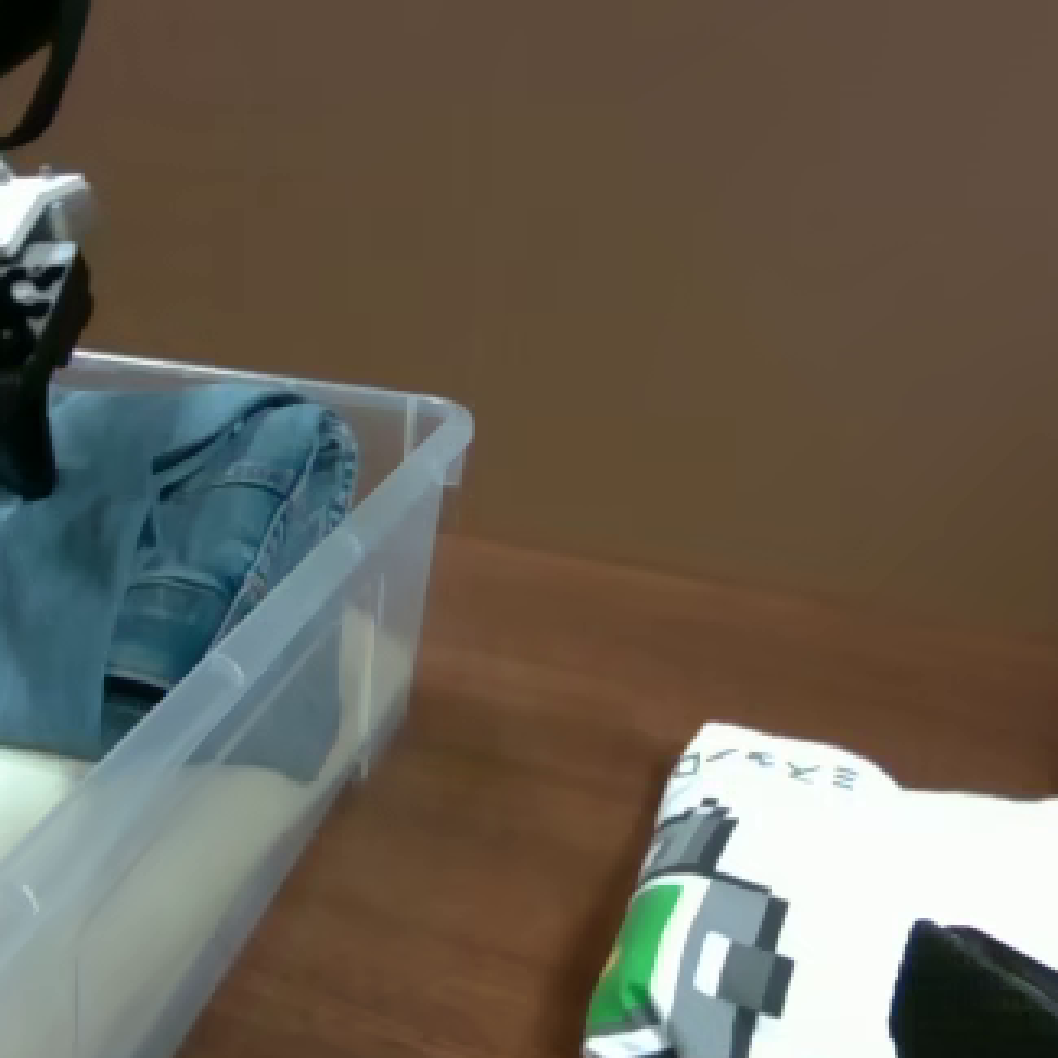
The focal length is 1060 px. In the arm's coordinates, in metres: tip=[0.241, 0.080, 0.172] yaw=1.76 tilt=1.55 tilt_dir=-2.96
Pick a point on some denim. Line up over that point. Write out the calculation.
Denim: at (8, 616)
Where the gripper would land: below the picture
Error right in the picture ≈ -0.134 m
Error up in the picture ≈ 0.249 m
Picture right, in the arm's axes = (cos(yaw), sin(yaw)) = (cos(1.76), sin(1.76)) = (-0.188, 0.982)
Picture up, in the arm's axes = (-sin(yaw), cos(yaw)) = (-0.982, -0.188)
Move = error right × picture right + error up × picture up = -0.134 × (-0.188, 0.982) + 0.249 × (-0.982, -0.188) = (-0.219, -0.178) m
Goal = tip + move = (0.241, 0.080) + (-0.219, -0.178) = (0.022, -0.098) m
Distance to move = √((-0.219)² + (-0.178)²) = 0.282 m
Lined up to begin with (within 0.02 m)? 0.282 ≥ 0.02, so no
